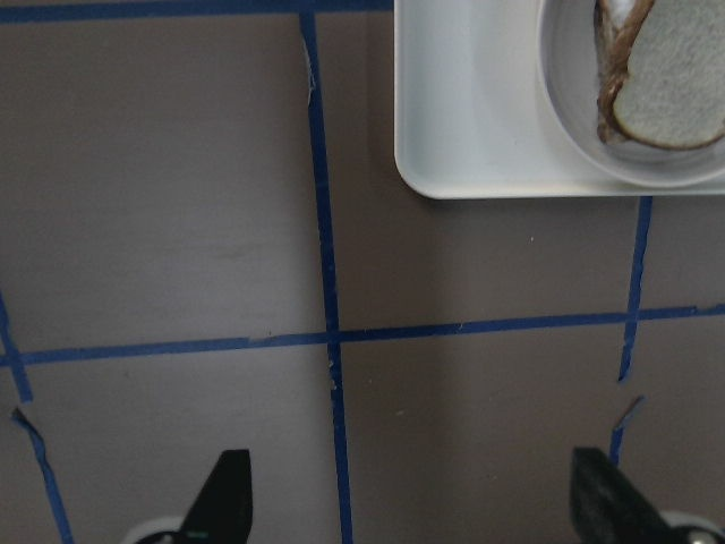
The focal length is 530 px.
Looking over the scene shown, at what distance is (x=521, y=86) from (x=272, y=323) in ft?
0.811

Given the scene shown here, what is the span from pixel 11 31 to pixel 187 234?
16.3 centimetres

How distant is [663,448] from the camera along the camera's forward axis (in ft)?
1.525

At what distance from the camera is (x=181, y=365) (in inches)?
15.99

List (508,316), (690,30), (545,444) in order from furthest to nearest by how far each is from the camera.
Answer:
(545,444) > (508,316) > (690,30)

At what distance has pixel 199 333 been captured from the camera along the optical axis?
39.9 centimetres

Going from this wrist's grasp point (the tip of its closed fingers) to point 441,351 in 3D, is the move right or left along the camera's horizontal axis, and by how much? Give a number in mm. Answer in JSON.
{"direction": "right", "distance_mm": 48}

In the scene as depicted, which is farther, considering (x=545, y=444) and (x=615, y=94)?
(x=545, y=444)

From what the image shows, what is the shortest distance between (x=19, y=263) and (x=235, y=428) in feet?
0.659

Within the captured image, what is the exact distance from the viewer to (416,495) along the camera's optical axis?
18.18 inches

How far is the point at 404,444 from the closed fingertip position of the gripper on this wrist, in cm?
29.8

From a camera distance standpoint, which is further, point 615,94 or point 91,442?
point 91,442

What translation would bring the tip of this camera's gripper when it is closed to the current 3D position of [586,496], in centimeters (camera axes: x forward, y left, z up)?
(-2.6, -4.4, 0.0)

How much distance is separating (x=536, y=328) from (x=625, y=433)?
0.137 metres

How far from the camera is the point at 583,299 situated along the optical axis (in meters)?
0.414

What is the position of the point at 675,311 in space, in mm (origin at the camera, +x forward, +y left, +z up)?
(424, -251, -30)

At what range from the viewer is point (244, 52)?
13.46 inches

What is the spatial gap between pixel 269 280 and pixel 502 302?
7.10 inches

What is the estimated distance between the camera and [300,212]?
0.377m

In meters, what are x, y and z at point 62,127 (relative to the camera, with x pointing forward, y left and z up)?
(0.347, 0.200, 0.097)

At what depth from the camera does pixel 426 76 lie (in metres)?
0.353

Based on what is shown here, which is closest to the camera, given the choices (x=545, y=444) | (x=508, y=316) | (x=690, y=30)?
(x=690, y=30)

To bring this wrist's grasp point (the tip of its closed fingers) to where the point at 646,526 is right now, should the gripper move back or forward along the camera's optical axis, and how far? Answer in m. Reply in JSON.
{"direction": "back", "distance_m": 0.051}

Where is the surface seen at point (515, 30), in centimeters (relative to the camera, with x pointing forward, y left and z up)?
(34.9, -10.0, 16.2)

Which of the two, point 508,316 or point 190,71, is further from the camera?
point 508,316

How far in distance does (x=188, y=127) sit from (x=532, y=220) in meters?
0.254

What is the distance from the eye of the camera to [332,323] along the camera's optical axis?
0.405 metres
